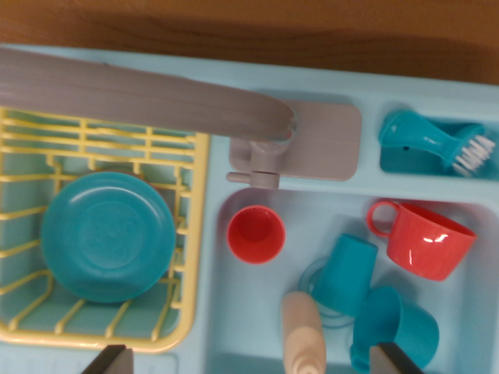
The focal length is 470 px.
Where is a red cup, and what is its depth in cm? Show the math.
Pixel: (429, 243)
Opposite edges: (401, 265), (429, 210)
Size in pixels = sqrt((429 - 401)**2 + (265 - 210)**2) = 62 px
Actual size ~ 4.8 cm
Depth = focal length * actual size / size in pixels = 470 * 4.8 / 62 = 36.4 cm
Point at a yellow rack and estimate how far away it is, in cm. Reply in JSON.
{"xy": [170, 159], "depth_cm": 35.3}
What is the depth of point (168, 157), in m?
0.353
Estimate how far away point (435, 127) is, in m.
0.323
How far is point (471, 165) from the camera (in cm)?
33.5
